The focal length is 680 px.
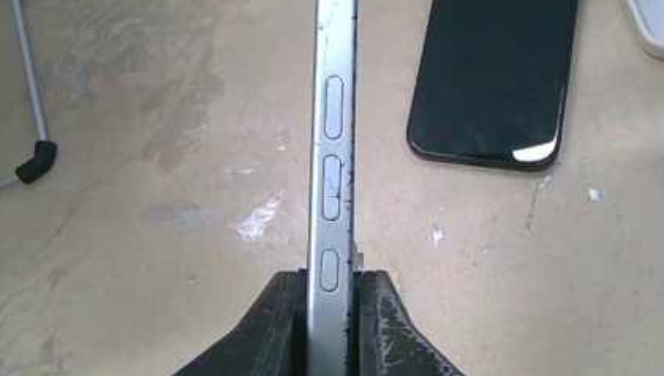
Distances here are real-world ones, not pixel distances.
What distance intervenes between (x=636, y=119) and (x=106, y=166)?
0.866ft

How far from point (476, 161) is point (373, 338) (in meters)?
0.217

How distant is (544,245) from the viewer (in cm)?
29.0

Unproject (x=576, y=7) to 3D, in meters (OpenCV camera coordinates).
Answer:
(0.118, -0.087, 0.319)

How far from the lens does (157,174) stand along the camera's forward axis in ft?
1.159

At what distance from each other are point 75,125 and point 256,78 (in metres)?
0.105

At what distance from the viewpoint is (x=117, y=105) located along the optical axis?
14.78 inches

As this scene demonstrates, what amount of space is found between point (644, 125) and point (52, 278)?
0.960 ft

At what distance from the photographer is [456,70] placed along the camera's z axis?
32.3 cm

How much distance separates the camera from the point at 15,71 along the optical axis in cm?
40.3

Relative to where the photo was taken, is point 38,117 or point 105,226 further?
point 38,117

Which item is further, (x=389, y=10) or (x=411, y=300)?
(x=389, y=10)

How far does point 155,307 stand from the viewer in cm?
32.7

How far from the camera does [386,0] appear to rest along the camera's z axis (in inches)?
14.01

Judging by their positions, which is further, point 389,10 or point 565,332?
point 389,10

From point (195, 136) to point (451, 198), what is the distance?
5.39 inches

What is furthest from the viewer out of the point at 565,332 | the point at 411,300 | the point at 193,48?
the point at 193,48

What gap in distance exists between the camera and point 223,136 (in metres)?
0.351

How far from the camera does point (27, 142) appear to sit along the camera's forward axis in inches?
15.01

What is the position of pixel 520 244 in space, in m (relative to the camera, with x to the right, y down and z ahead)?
(0.083, 0.024, 0.293)

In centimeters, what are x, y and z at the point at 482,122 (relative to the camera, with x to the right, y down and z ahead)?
(7.0, -3.0, 31.0)

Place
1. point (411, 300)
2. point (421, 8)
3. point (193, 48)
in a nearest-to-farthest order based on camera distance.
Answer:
point (411, 300) < point (421, 8) < point (193, 48)

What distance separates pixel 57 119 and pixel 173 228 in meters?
0.103
